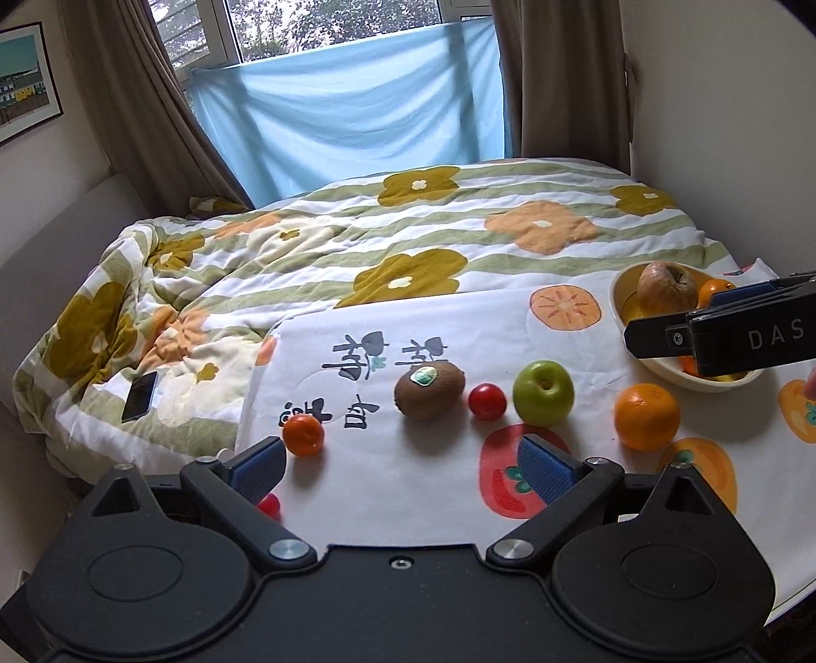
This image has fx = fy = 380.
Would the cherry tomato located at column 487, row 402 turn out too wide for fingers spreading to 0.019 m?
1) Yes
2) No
1

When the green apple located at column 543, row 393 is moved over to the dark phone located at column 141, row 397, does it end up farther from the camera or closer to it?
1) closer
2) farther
2

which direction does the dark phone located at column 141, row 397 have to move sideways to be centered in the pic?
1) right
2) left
1

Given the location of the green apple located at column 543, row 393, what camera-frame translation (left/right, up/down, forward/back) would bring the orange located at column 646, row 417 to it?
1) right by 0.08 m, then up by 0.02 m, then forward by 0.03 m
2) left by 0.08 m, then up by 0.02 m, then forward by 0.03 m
2

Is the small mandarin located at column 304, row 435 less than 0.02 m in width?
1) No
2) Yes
1

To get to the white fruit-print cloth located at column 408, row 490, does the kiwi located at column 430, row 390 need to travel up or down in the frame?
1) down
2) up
1

